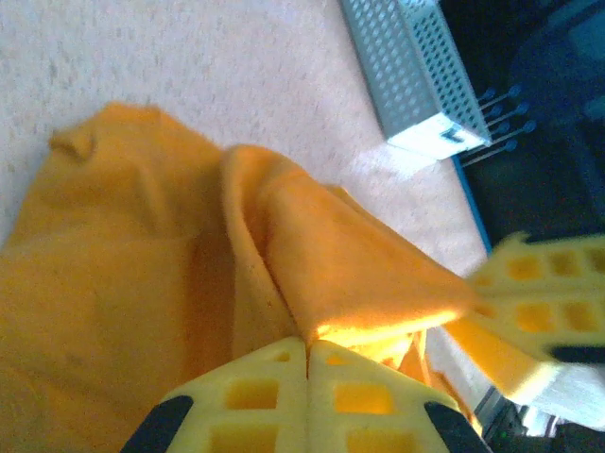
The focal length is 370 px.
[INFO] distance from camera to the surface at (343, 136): 43 cm.
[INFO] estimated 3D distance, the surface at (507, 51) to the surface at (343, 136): 48 cm.
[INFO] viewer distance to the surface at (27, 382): 15 cm.
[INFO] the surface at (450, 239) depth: 55 cm.
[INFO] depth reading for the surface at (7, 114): 19 cm.
